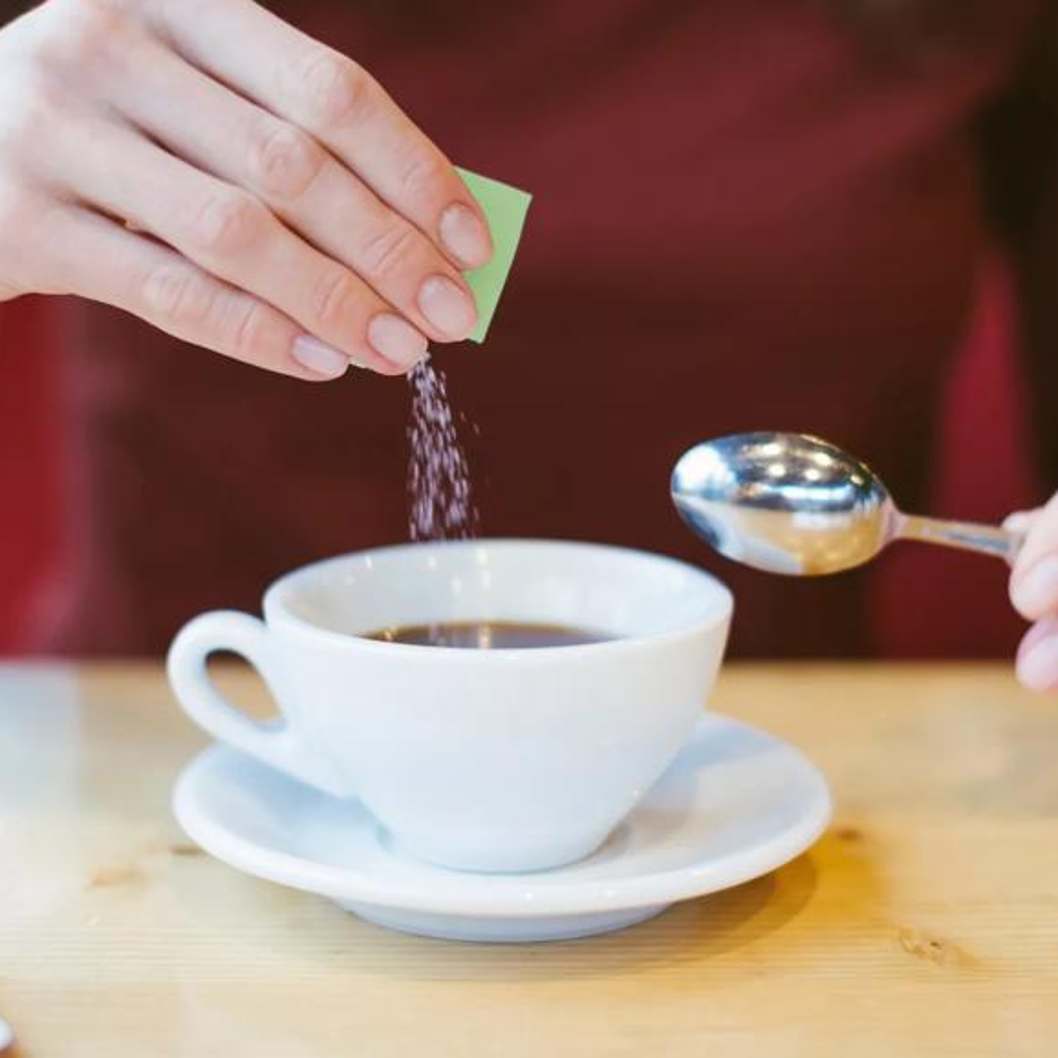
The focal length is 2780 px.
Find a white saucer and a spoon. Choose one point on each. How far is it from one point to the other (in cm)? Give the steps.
White saucer: at (601, 892), depth ≈ 58.2 cm
Spoon: at (802, 507), depth ≈ 67.6 cm
Difference in the image plane ≈ 9.6 cm
Depth difference = 67.6 - 58.2 = 9.4 cm
Total distance = √(difference in the image plane² + depth difference²) = √(9.6² + 9.4²) = 13.4 cm
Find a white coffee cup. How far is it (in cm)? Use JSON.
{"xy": [473, 707], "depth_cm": 59.3}
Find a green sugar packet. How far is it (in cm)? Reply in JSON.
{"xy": [506, 244], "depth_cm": 62.6}
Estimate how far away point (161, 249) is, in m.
0.623
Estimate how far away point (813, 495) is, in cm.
67.6
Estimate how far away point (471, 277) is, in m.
0.625
